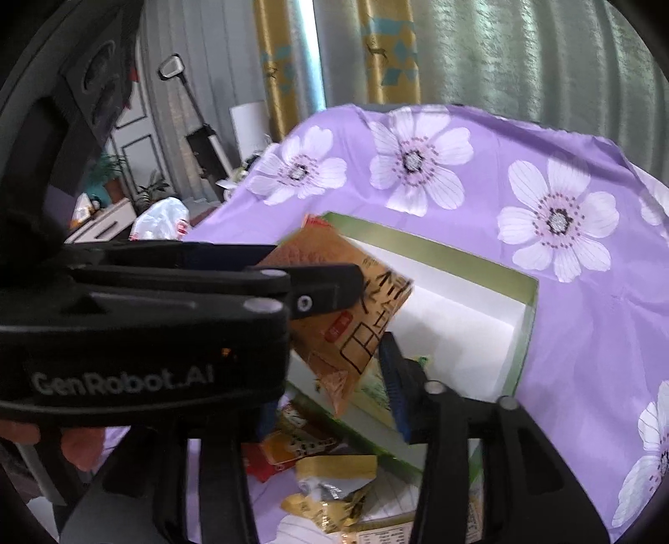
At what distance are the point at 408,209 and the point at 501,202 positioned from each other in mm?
191

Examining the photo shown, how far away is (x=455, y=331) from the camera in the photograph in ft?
0.81

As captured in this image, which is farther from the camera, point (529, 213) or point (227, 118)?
point (227, 118)

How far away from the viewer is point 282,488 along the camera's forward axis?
147 mm

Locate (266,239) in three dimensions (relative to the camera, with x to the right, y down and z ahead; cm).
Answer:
(-12.0, -5.8, 42.8)

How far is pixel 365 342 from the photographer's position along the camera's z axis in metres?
0.10

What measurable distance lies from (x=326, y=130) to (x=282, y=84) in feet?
2.27

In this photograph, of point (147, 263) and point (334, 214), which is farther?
point (334, 214)

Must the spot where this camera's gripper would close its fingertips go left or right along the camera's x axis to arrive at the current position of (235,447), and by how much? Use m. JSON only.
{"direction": "left", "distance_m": 0.026}

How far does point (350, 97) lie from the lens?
859 millimetres

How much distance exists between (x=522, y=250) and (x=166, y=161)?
2.59 metres

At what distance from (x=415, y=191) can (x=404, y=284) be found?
416 mm

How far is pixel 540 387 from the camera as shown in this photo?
0.556ft

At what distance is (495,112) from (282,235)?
813 mm

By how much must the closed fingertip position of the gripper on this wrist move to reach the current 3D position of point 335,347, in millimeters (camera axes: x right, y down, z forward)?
(-1, -6, -24)

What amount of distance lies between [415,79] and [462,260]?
2.798 feet

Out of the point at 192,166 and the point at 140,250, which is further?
the point at 192,166

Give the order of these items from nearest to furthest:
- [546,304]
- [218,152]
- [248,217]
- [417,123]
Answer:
[546,304], [417,123], [248,217], [218,152]

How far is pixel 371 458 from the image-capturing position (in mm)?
124

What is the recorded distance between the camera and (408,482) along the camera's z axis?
141mm

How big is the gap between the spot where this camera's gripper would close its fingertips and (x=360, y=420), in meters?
0.10

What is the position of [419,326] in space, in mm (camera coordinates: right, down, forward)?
(90, 57, 263)

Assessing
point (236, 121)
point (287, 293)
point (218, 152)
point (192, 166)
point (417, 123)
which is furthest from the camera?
point (192, 166)

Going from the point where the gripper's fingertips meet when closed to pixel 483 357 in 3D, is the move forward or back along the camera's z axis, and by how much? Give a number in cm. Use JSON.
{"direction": "forward", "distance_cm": 8.7}

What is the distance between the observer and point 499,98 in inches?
22.37

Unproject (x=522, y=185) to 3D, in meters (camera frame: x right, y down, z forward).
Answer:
(0.323, -0.152, 0.340)

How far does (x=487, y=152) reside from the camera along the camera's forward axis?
0.36 meters
